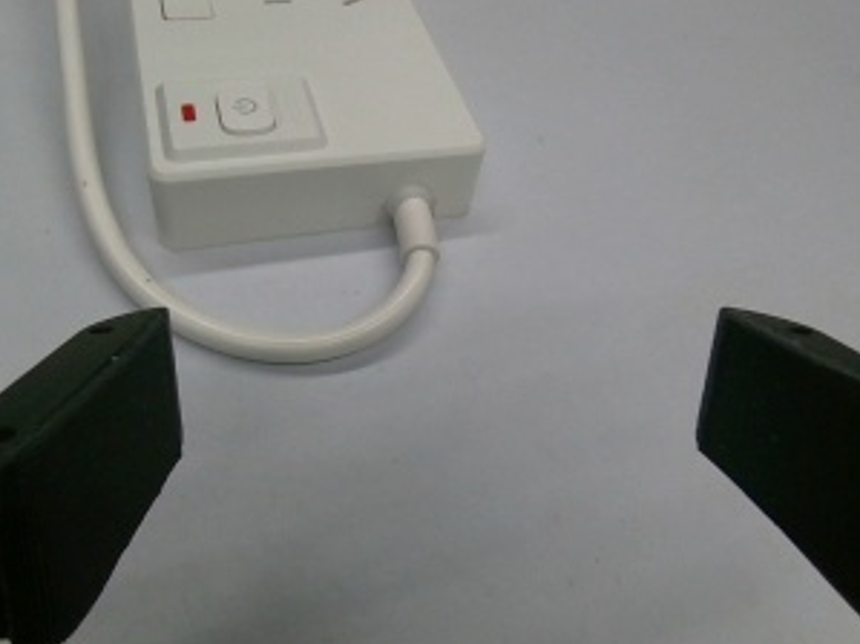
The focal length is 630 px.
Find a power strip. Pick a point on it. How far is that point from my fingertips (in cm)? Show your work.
Where the fingertips would meet: at (455, 345), depth: about 11.2 cm
Power strip: at (309, 119), depth: about 15.7 cm
Forward = object depth - fingertip depth = 15.7 - 11.2 = 4.5 cm
Right of the fingertips: about -3.3 cm
Down from the fingertips: about -5.6 cm
Straight-line distance = sqrt(forward^2 + right^2 + down^2) = sqrt(4.5^2 + (-3.3)^2 + (-5.6)^2) = 7.9 cm
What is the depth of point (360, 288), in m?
0.163
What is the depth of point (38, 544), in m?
0.064
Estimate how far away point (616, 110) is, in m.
0.221
